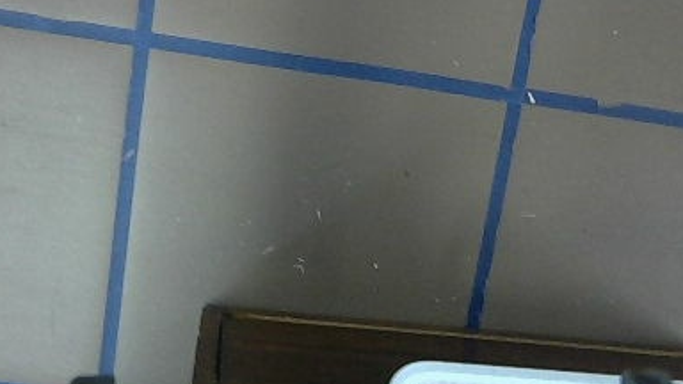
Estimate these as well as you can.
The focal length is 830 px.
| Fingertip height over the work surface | 37.7 centimeters. |
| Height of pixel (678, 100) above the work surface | 0.0 centimeters. |
